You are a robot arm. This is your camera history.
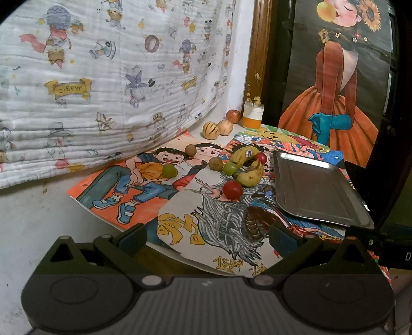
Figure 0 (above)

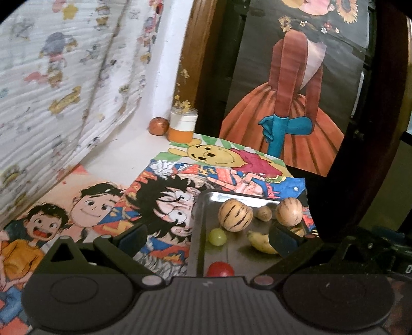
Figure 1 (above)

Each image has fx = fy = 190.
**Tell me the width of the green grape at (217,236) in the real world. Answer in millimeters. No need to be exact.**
Around 27 mm, I'd say.

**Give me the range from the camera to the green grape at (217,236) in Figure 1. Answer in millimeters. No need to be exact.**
The depth is 257 mm.

